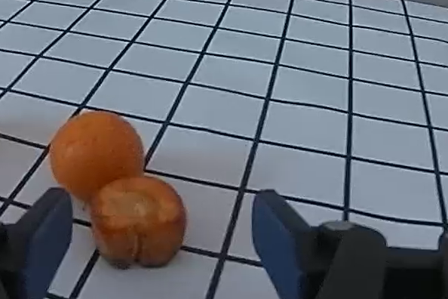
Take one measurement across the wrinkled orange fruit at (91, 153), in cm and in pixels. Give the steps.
Actual size ~ 3.9 cm
Edges: (53, 174), (135, 130)
Size in pixels = sqrt((135 - 53)**2 + (174 - 130)**2) = 93 px
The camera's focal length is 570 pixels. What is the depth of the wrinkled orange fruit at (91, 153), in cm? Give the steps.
Depth = focal length * actual size / size in pixels = 570 * 3.9 / 93 = 23.9 cm
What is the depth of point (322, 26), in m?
0.402
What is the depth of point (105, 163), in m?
0.224
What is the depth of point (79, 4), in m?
0.422
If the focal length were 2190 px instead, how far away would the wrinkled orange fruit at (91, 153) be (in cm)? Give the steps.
Depth = focal length * actual size / size in pixels = 2190 * 3.9 / 93 = 91.8 cm
